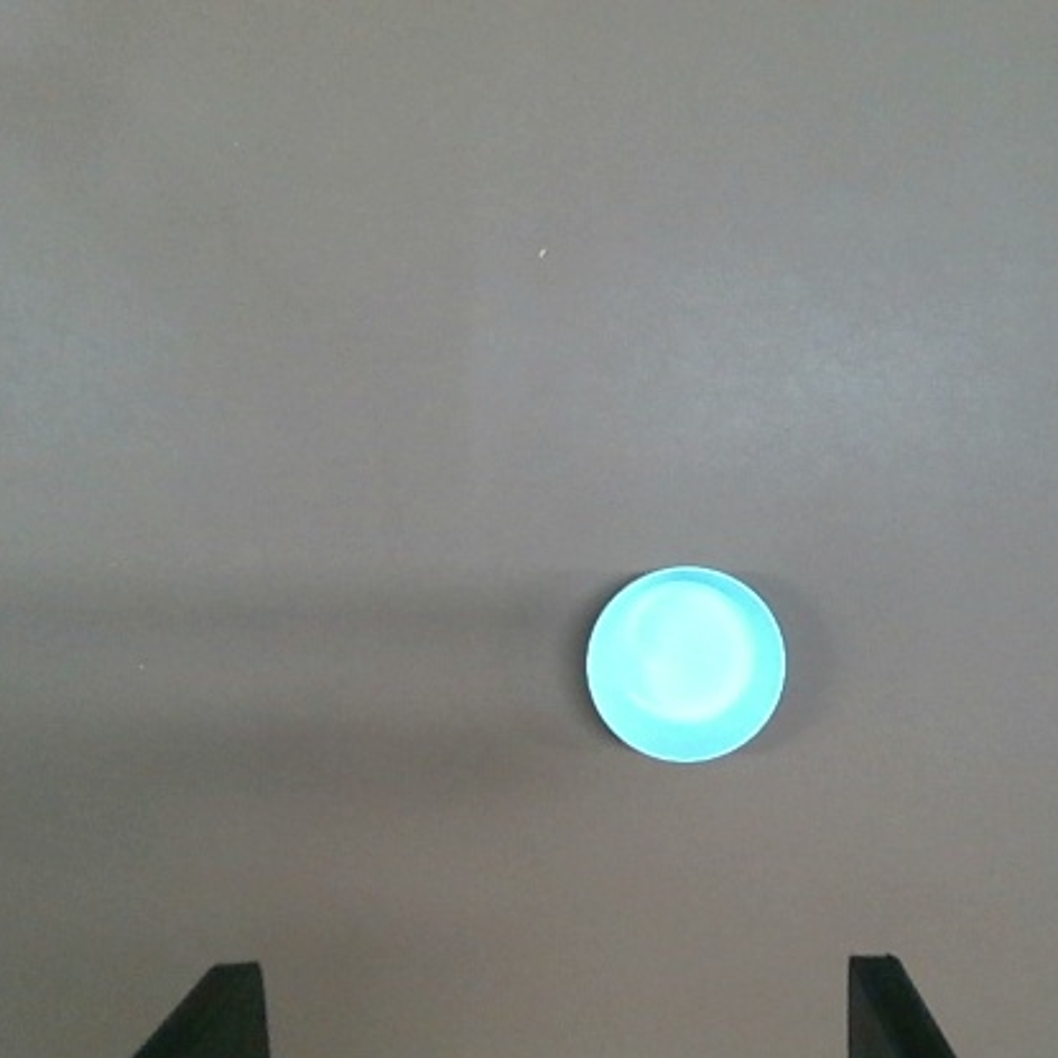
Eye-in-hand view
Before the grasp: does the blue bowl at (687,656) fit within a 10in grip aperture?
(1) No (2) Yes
2
